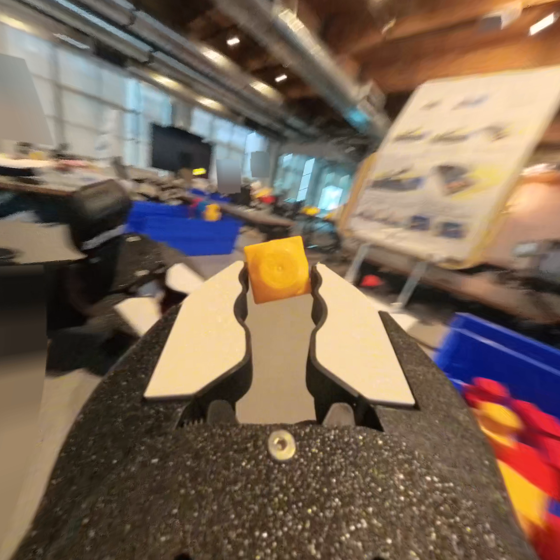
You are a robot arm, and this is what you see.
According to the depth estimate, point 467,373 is 1.2 ft from the camera.
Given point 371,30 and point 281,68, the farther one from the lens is point 281,68.
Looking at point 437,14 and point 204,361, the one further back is point 437,14.
